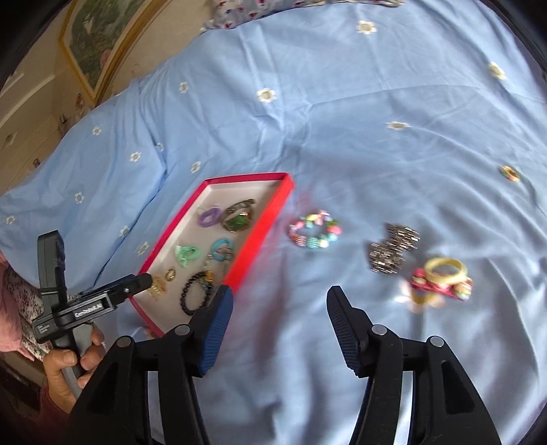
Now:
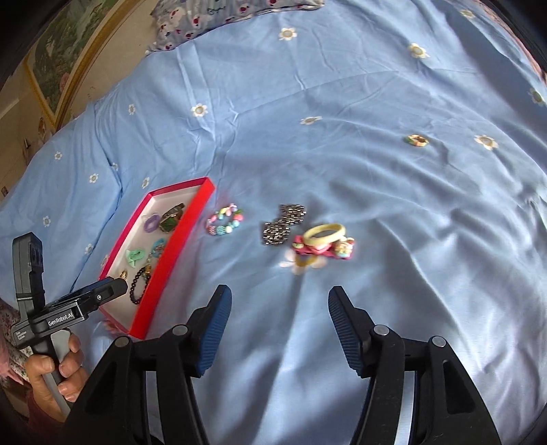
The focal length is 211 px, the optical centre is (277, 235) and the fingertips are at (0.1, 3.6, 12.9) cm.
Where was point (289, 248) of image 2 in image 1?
[403, 279]
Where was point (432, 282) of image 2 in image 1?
[529, 332]
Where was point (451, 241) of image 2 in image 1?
[542, 291]
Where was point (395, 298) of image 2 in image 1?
[500, 345]
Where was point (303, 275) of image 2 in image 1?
[422, 315]
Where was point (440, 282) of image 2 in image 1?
[534, 332]
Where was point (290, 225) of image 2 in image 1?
[401, 251]
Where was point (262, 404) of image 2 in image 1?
out of view
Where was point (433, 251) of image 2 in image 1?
[531, 300]
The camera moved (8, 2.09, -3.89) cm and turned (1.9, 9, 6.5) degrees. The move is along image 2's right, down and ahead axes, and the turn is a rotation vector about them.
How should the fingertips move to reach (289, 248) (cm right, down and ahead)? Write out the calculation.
Match in image 1: (403, 279)
Lens distortion: too large to triangulate
Estimated depth ≈ 21.7 cm
Right of the camera = (x - centre x) * depth / focal length = (289 - 277) * 21.7 / 211 = 1.2 cm
Down from the camera = (y - centre y) * depth / focal length = (248 - 235) * 21.7 / 211 = 1.3 cm
From the fingertips = (right, down, depth) - fingertips = (1.2, 1.3, 21.7) - (0.1, 3.6, 12.9) = (1.1, -2.3, 8.8) cm
Is that point where the fingertips would close? no
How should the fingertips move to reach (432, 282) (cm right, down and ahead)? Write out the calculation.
Match in image 1: (529, 332)
Lens distortion: too large to triangulate
Estimated depth ≈ 11.8 cm
Right of the camera ≈ 11.0 cm
Down from the camera ≈ 3.4 cm
From the fingertips = (right, down, depth) - fingertips = (11.0, 3.4, 11.8) - (0.1, 3.6, 12.9) = (10.9, -0.2, -1.1) cm
Is that point where the fingertips would close? no
